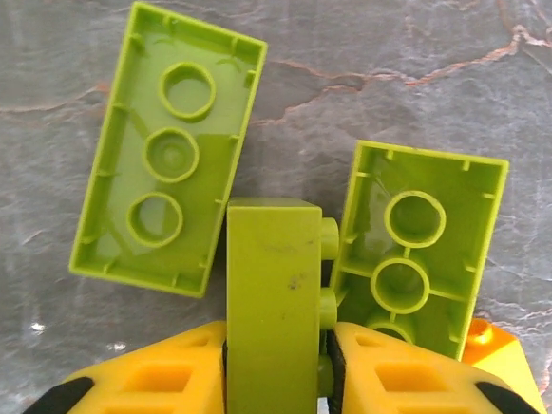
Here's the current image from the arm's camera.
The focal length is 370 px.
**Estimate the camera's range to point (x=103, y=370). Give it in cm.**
Estimated at 6.7 centimeters.

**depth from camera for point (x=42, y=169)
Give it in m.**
About 0.096 meters from the camera.

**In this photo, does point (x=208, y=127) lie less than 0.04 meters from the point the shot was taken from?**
No.

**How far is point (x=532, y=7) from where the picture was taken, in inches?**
The depth is 4.6 inches.

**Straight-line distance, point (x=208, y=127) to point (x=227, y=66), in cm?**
roughly 1.5 centimeters

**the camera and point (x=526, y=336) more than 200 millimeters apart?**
No.

